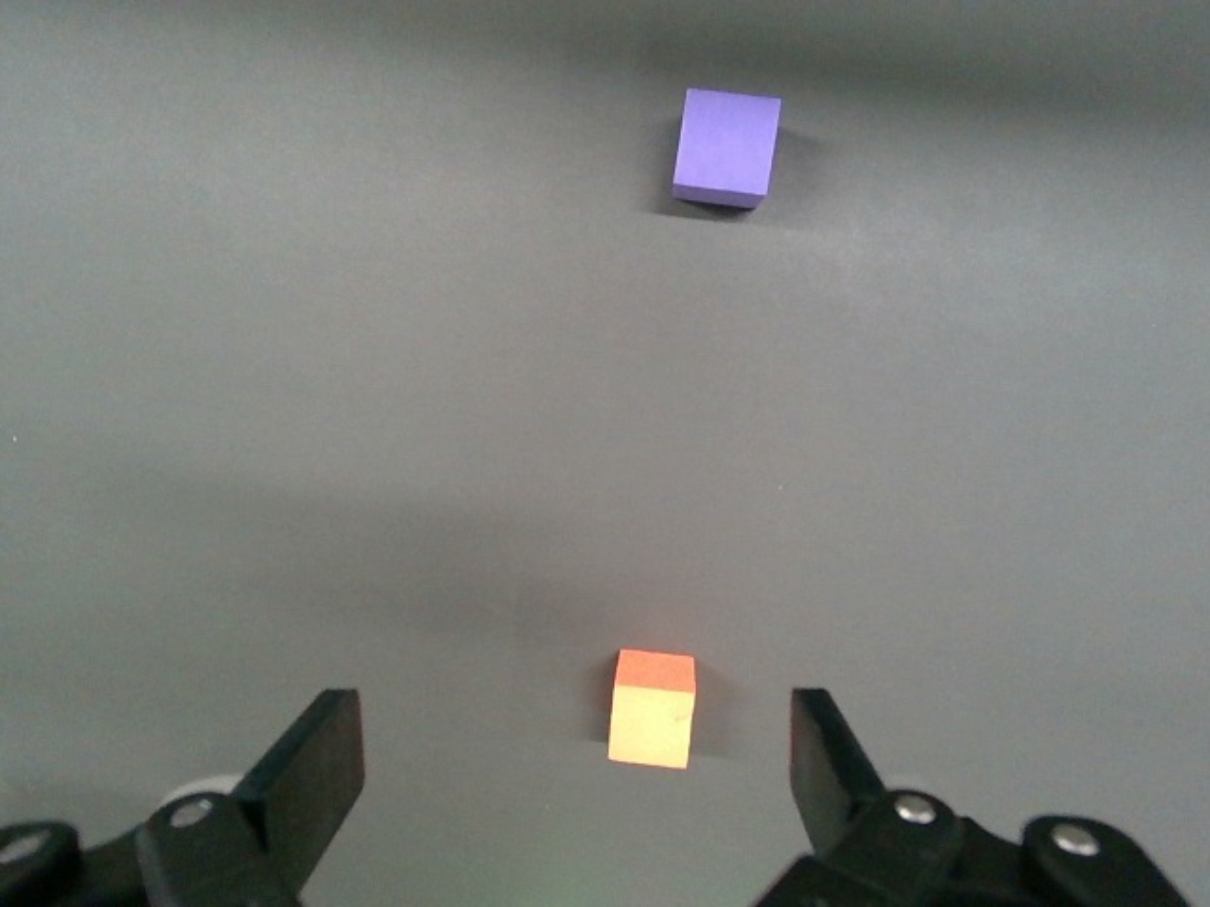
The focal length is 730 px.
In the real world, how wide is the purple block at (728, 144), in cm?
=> 6.3 centimetres
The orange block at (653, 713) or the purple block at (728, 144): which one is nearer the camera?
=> the purple block
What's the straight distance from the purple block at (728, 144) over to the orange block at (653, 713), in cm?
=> 40.5 centimetres
